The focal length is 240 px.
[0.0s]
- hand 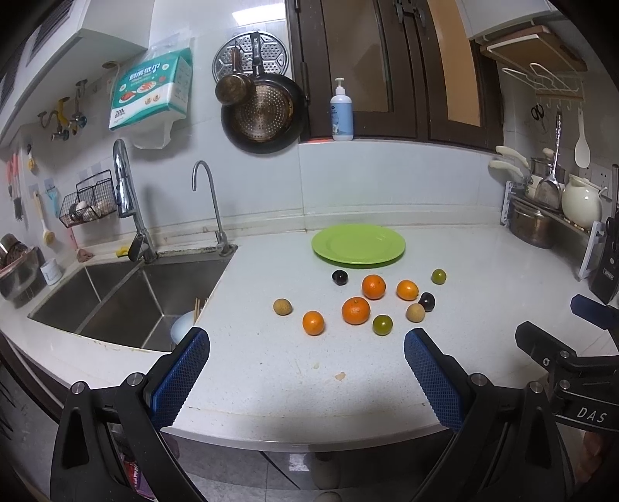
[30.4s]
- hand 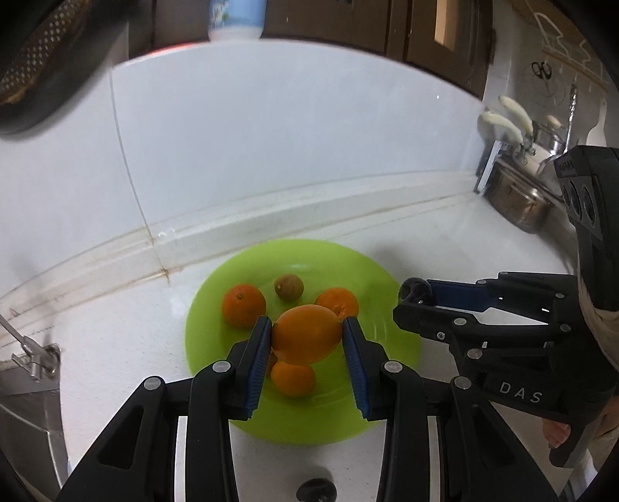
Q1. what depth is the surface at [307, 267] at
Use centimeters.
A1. 26.6 centimetres

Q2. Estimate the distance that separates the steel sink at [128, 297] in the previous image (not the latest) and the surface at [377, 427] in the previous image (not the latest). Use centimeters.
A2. 68.6 centimetres

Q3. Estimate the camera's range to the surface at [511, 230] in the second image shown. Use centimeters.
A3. 40.1 centimetres

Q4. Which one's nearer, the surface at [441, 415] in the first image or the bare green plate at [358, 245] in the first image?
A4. the surface at [441, 415] in the first image

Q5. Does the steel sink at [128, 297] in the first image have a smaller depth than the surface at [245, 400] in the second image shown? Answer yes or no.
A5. no

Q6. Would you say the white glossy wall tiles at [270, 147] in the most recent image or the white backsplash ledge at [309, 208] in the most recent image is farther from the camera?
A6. the white backsplash ledge

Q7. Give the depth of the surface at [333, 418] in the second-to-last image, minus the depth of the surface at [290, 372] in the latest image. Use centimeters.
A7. 4.6 centimetres

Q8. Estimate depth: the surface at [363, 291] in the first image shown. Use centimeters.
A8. 37.5 centimetres

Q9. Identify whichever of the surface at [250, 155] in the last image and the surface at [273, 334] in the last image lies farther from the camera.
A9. the surface at [250, 155] in the last image

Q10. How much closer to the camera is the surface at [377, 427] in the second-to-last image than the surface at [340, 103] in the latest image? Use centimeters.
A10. 4.3 centimetres

